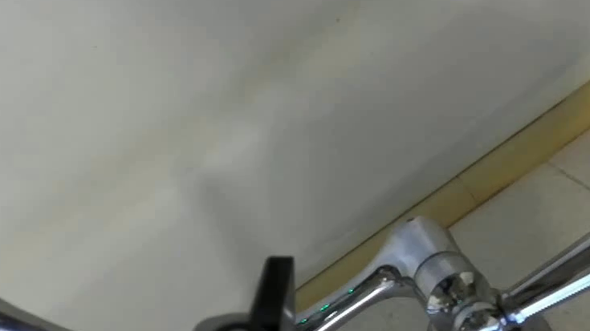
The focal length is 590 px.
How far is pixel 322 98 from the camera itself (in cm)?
54.7

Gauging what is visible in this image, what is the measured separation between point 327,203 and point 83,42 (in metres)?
0.244

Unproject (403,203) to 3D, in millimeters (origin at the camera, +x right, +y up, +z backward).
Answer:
(82, -29, -442)

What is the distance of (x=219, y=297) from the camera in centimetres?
57.2

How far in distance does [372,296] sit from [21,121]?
374 millimetres

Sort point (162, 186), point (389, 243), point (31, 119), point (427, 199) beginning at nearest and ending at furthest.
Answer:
point (389, 243)
point (427, 199)
point (31, 119)
point (162, 186)

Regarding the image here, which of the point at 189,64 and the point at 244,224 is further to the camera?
the point at 244,224

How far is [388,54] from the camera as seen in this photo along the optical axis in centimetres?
54.2

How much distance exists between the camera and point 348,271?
0.433m

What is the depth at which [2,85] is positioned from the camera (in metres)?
0.504

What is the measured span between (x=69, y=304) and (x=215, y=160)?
202mm

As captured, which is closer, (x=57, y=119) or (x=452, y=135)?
(x=452, y=135)

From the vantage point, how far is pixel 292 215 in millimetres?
555

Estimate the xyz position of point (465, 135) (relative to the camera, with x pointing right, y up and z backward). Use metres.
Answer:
(0.130, 0.023, -0.444)

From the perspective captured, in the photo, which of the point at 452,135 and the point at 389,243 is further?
the point at 452,135

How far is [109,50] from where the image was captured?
50.9 cm

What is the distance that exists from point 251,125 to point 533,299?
36.5 centimetres

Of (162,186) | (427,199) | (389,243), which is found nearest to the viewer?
(389,243)

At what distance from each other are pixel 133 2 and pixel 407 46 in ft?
0.776

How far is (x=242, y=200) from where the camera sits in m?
0.558

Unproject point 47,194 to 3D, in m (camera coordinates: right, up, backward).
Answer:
(-0.219, -0.027, -0.541)

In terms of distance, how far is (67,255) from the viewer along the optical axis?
1.845 ft
